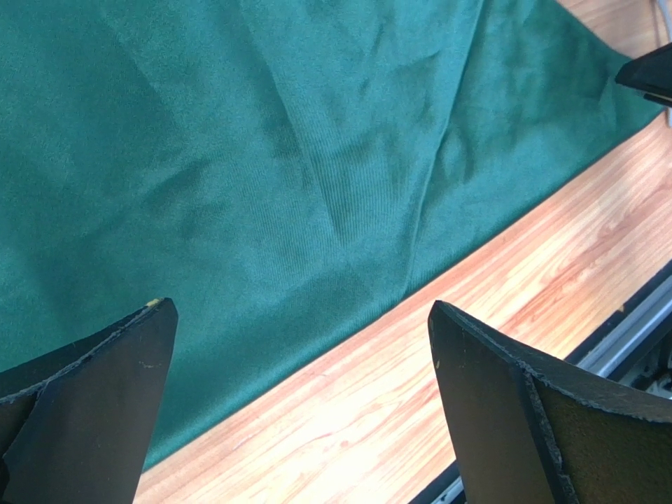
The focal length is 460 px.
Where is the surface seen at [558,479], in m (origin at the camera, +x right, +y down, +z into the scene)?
(0.037, 0.038, 0.077)

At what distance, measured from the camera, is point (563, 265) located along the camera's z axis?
365 mm

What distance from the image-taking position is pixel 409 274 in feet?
0.927

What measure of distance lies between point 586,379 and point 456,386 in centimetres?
4.1

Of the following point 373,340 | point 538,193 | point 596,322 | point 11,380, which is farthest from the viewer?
point 596,322

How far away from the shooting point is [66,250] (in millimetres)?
186

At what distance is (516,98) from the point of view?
1.032ft

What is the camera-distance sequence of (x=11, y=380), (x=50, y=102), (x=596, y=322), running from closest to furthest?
(x=11, y=380)
(x=50, y=102)
(x=596, y=322)

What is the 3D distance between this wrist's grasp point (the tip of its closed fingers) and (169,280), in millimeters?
91

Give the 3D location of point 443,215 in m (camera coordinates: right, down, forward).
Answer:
(0.067, -0.023, 0.292)

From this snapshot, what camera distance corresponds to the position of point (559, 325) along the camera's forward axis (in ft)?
1.221

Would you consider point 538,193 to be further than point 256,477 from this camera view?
Yes

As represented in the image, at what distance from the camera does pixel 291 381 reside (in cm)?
25.1

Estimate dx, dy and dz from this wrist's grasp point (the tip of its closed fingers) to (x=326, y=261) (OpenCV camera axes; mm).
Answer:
(6, -15, 104)

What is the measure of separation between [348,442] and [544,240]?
20.5 centimetres

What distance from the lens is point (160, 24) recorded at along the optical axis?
19.5cm

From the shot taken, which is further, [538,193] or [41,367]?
[538,193]

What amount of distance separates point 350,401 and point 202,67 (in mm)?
200

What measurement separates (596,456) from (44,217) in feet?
0.655

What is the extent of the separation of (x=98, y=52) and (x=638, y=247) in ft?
1.445

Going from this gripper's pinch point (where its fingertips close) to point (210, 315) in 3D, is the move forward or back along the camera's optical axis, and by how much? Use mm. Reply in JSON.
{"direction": "forward", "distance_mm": 73}

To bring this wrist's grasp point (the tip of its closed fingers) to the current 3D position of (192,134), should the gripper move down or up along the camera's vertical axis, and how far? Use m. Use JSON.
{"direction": "up", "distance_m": 0.075}

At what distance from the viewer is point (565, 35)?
1.084 ft

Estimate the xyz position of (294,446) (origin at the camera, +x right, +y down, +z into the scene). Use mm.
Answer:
(-24, 111, 257)

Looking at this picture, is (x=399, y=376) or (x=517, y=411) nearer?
(x=517, y=411)

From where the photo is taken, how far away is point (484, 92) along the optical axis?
298 mm

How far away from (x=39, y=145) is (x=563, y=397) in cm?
19.9
